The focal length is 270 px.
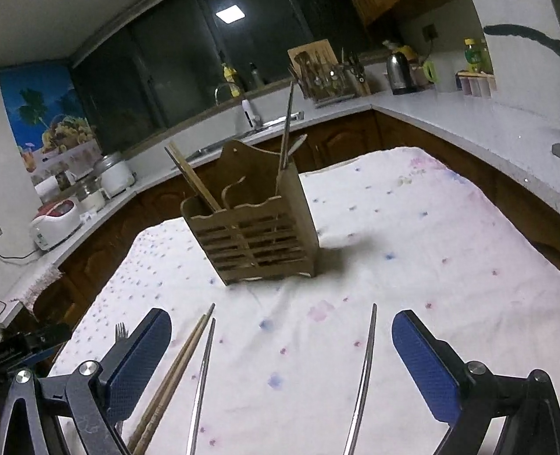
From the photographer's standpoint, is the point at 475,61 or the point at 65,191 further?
the point at 65,191

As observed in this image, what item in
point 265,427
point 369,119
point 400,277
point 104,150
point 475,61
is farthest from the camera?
point 104,150

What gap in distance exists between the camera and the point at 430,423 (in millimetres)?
137

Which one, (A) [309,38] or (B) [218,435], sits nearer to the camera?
(B) [218,435]

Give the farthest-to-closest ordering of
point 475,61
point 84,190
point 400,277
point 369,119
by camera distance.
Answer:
point 84,190, point 369,119, point 475,61, point 400,277

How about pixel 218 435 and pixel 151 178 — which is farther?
pixel 151 178

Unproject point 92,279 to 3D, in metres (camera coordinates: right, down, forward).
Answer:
(-0.880, 0.241, 1.030)

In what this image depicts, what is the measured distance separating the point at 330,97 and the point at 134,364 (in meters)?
1.71

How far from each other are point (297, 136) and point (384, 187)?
907mm

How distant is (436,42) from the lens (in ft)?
3.51

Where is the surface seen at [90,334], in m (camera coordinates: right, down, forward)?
(-0.355, 0.199, 0.386)

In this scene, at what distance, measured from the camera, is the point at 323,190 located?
546mm

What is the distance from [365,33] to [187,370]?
214.0cm

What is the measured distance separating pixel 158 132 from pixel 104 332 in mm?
1935

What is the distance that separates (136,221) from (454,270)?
1.59 metres

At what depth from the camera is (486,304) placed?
0.644 feet

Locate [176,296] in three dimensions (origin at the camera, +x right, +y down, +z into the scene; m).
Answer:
(-0.167, 0.111, 0.406)

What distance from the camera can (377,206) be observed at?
0.42 meters

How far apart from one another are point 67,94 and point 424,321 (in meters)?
2.74

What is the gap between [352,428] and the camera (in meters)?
0.16

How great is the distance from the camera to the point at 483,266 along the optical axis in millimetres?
233

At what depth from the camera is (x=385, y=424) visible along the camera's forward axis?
15.3cm

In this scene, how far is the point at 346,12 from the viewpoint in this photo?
145.2 cm
